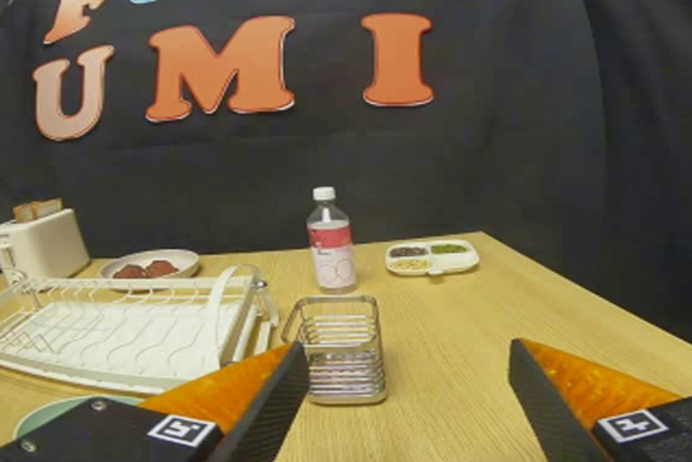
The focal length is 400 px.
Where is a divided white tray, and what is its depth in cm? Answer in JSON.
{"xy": [434, 254], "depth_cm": 68.2}
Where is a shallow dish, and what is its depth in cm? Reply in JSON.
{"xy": [151, 265], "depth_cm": 65.0}
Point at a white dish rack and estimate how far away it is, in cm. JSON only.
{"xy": [103, 327], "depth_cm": 39.9}
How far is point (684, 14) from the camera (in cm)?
55.2
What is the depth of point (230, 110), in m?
0.787
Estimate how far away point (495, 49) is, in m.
0.839
